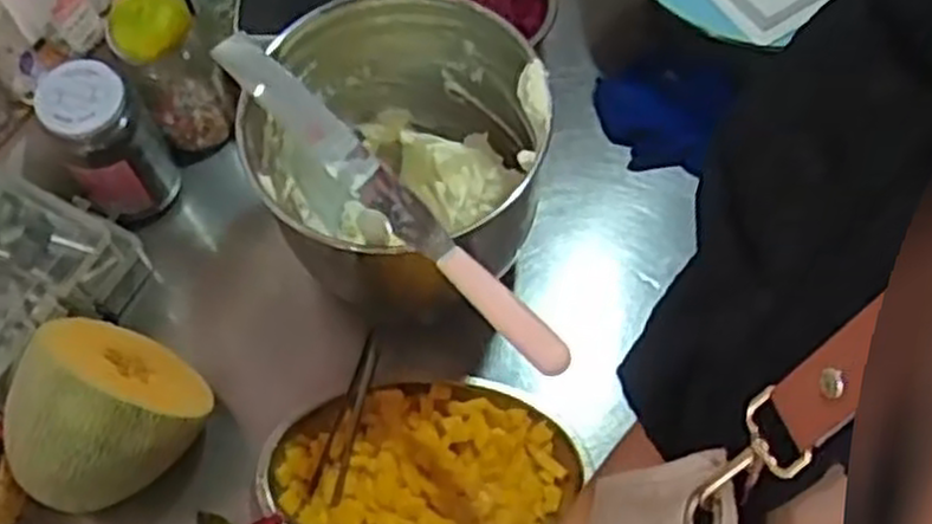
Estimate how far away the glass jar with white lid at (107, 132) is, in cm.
82.6
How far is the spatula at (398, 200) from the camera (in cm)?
63.2
